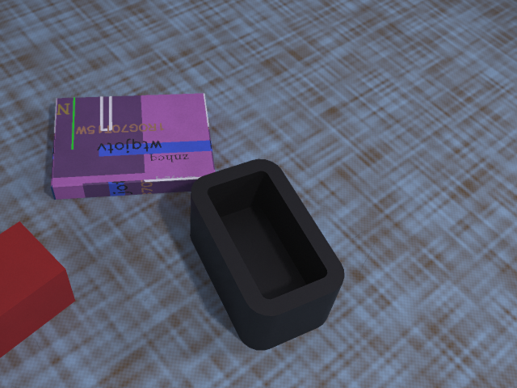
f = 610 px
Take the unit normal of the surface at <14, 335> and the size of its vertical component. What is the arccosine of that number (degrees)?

90

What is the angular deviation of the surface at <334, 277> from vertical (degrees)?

90

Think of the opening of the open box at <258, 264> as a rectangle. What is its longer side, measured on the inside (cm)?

6.6

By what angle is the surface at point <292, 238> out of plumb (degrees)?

0

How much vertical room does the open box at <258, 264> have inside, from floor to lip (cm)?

3.0

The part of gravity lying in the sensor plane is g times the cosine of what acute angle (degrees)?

53

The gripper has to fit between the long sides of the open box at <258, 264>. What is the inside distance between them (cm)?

3.3

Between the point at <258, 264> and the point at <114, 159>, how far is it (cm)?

10.0

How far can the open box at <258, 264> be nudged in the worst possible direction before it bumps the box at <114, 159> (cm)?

1.5

